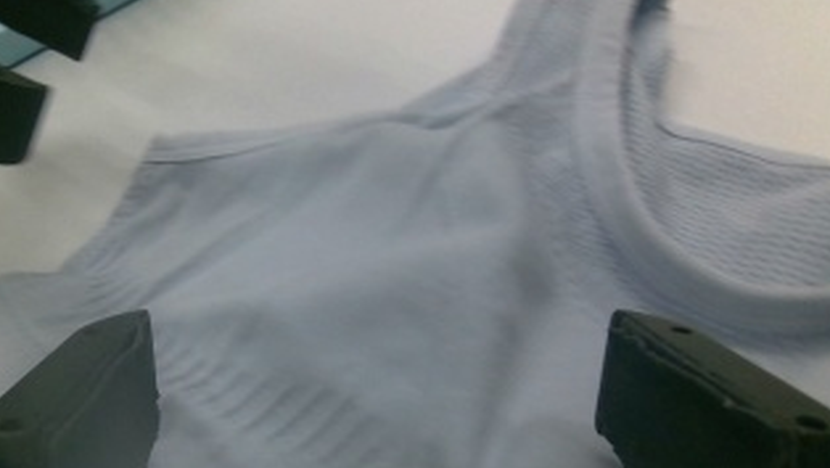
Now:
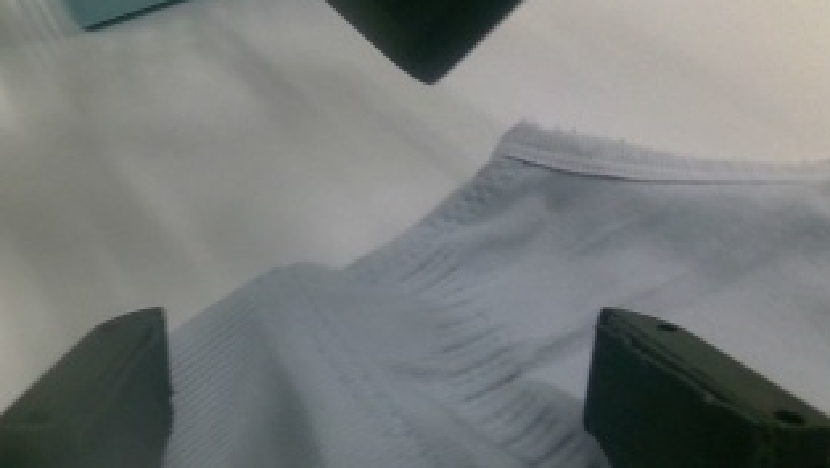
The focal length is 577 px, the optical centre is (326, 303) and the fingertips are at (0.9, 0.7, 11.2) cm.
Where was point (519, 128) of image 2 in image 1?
[154, 139]
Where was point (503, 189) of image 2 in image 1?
[148, 185]
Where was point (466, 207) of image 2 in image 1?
[128, 204]
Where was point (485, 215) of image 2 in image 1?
[141, 206]
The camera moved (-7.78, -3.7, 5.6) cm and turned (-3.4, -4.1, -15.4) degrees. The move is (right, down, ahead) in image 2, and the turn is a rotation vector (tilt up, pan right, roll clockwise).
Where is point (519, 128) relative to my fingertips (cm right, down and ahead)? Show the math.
Same point in image 1: (154, 139)
Lens distortion: small
Corrected for the turn = (154, 139) rotated by (3.4, 4.1, 15.4) degrees = (249, 70)
Parallax in x = 249 − 519 = -270 px
Pixels from centre = 249 − 326 = -77 px
Depth = (focal length × move right − pixels from centre × move ahead) ÷ parallax = (577 × (-7.78) − (-77) × 5.6) ÷ (-270) = (-4489.06 − (-431.2)) ÷ (-270) = -4057.86 ÷ (-270) = 15.0 cm
Right of the camera = (x − centre x) × depth ÷ focal length = (519 − 326) × 15.0 ÷ 577 = 5.0 cm
Down from the camera = (y − centre y) × depth ÷ focal length = (128 − 303) × 15.0 ÷ 577 = -4.5 cm
Offset = (right, down, depth) − fingertips = (5.0, -4.5, 15.0) − (0.9, 0.7, 11.2) = (4.1, -5.2, 3.8) cm
Between the fingers? no
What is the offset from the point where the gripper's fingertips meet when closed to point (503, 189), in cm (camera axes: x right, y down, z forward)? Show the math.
Same point in image 1: (148, 185)
Lens distortion: small
Corrected for the turn = (148, 185) rotated by (3.4, 4.1, 15.4) degrees = (231, 114)
Parallax in x = 231 − 503 = -272 px
Pixels from centre = 231 − 326 = -95 px
Depth = (focal length × move right − pixels from centre × move ahead) ÷ parallax = (577 × (-7.78) − (-95) × 5.6) ÷ (-272) = (-4489.06 − (-532)) ÷ (-272) = -3957.06 ÷ (-272) = 14.5 cm
Right of the camera = (x − centre x) × depth ÷ focal length = (503 − 326) × 14.5 ÷ 577 = 4.4 cm
Down from the camera = (y − centre y) × depth ÷ focal length = (189 − 303) × 14.5 ÷ 577 = -2.9 cm
Offset = (right, down, depth) − fingertips = (4.4, -2.9, 14.5) − (0.9, 0.7, 11.2) = (3.5, -3.6, 3.3) cm
Between the fingers? no
